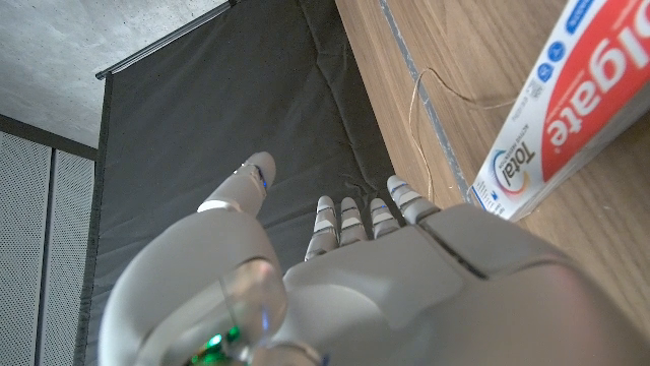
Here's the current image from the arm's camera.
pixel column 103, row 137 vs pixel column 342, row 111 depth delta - 17 cm
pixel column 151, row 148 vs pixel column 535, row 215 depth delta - 53 cm
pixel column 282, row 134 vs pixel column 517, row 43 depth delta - 46 cm
